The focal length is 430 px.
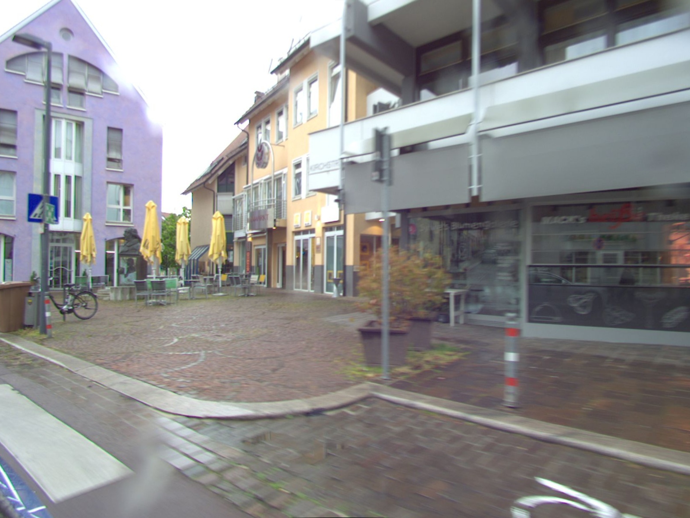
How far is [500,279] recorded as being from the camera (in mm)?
9885

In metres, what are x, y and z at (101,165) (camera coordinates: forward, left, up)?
(22.54, 12.80, 4.76)

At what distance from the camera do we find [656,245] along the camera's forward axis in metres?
8.97

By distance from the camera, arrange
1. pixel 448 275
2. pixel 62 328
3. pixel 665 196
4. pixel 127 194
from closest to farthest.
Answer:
pixel 448 275, pixel 665 196, pixel 62 328, pixel 127 194

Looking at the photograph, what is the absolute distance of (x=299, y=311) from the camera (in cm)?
1217

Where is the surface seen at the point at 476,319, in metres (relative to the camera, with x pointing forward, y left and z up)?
(9.58, -2.92, -1.30)

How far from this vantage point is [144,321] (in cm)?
1068

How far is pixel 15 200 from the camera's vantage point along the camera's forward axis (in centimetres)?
2074

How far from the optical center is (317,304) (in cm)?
1420

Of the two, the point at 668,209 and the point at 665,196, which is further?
the point at 668,209

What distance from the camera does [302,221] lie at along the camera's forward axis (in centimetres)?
2035

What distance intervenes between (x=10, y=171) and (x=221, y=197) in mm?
12938

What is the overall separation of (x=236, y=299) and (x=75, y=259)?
1179 cm

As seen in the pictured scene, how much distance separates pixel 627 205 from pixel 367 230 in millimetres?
10398

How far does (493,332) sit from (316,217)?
11798 mm

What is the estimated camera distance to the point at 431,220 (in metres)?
11.2

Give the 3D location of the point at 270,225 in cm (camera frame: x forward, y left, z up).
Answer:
(2116, 367, 161)

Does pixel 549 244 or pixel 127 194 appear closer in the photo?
pixel 549 244

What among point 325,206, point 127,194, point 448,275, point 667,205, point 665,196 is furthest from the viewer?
point 127,194

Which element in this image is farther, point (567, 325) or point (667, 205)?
point (667, 205)

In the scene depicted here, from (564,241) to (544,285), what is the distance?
2536mm

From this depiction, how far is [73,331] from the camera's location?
30.2ft

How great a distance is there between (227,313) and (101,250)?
47.4 feet
